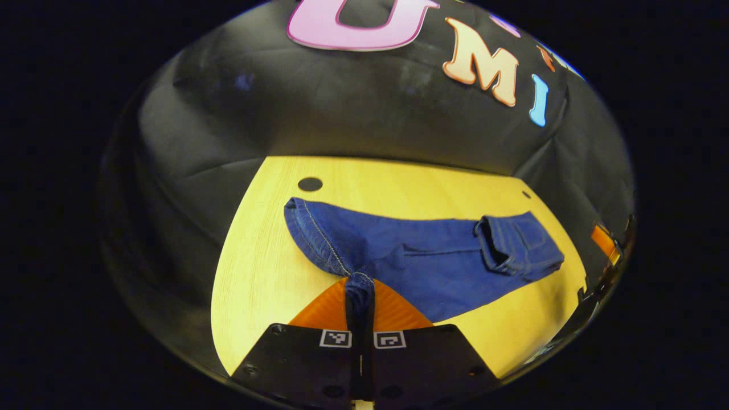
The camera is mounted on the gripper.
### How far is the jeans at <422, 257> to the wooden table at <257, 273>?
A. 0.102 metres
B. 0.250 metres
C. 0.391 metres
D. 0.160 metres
B.

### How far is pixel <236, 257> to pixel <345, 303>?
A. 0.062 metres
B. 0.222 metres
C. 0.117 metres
B.

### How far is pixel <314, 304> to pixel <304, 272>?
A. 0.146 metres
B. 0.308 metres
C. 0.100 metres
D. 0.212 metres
A.

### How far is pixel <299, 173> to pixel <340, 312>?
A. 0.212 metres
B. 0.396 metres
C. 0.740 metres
B.

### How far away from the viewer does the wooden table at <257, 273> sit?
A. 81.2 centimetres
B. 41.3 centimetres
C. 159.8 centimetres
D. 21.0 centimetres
D.

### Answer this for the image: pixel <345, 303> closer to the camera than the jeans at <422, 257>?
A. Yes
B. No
A.

